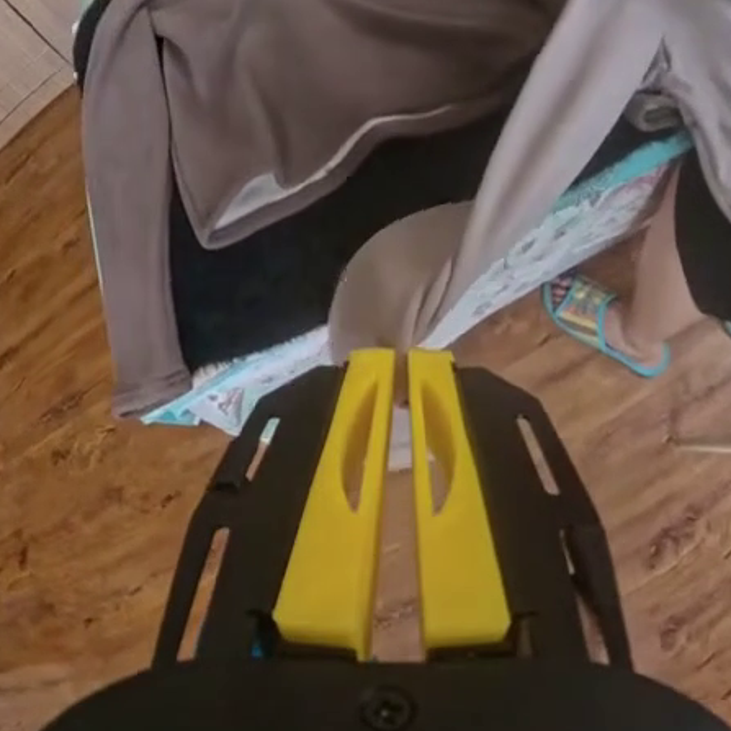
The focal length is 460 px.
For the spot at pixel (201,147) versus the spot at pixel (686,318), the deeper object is the spot at pixel (686,318).
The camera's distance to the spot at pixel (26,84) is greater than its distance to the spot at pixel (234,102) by 89.3 cm.
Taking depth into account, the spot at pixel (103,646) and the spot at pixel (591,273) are 149.0 cm apart.
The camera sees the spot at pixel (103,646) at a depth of 99.2 cm.
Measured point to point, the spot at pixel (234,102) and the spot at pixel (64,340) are 106.0 cm apart.
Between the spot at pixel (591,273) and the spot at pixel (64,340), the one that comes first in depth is the spot at pixel (591,273).
